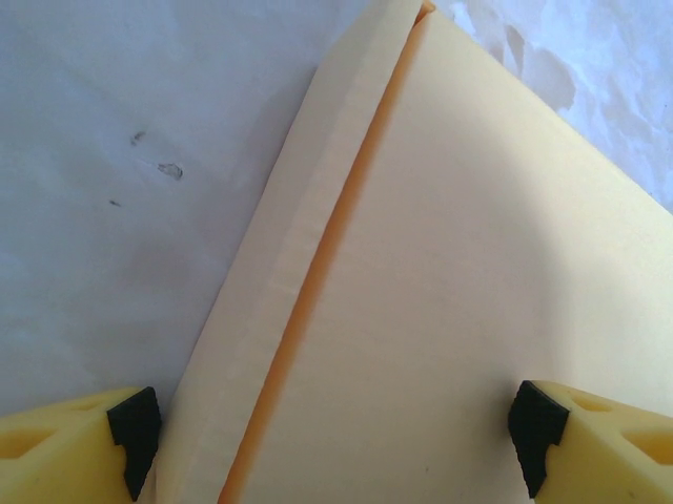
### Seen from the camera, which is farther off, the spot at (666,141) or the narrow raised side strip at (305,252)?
spot at (666,141)

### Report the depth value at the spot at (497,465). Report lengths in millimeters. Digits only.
91

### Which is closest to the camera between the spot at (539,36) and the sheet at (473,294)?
sheet at (473,294)

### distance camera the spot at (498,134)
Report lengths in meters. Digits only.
0.09

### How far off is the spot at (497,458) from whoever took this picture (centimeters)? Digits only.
9

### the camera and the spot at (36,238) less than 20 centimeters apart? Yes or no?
Yes.

